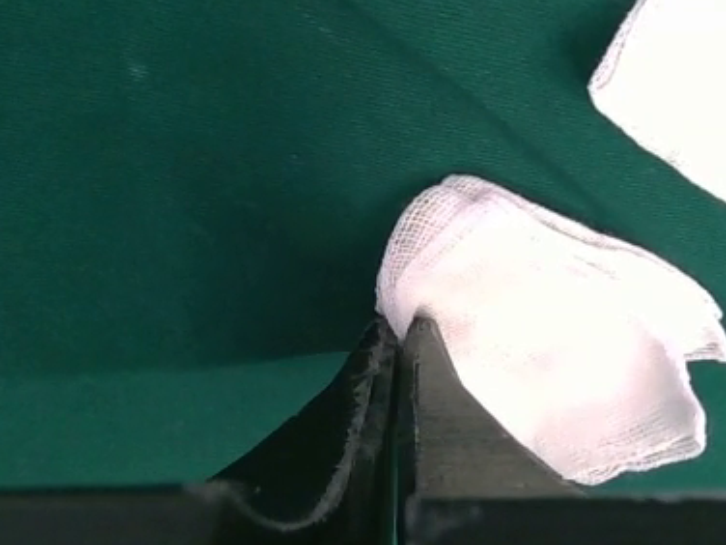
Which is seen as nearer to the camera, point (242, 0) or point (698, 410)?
point (242, 0)

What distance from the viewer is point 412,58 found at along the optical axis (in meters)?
0.116

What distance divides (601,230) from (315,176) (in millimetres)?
55

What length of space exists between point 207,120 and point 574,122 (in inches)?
2.40

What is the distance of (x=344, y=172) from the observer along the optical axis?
127 mm

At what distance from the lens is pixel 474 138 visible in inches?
4.95

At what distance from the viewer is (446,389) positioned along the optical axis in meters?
0.106

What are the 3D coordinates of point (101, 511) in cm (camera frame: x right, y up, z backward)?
(-1.1, -1.0, -3.6)

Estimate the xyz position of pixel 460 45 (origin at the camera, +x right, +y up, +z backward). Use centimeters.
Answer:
(1.5, 3.6, -11.6)

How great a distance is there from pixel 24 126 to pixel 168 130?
2.1 centimetres

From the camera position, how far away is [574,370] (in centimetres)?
14.9

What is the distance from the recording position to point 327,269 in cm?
13.9

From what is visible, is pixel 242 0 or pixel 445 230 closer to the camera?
pixel 242 0

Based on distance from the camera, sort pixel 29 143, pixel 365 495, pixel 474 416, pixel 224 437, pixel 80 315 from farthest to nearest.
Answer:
pixel 224 437 > pixel 80 315 > pixel 29 143 > pixel 474 416 > pixel 365 495

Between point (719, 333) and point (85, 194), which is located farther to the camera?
point (719, 333)

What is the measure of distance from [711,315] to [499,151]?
2.39 inches

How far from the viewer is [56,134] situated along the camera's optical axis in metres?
0.119

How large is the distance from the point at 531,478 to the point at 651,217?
7.9 cm

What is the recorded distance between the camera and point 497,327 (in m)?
0.144

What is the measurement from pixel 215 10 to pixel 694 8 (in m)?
0.074

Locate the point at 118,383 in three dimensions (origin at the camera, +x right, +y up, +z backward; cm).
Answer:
(-4.6, -2.1, -15.0)

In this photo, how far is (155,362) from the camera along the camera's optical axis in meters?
0.148

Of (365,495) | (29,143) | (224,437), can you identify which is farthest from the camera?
(224,437)
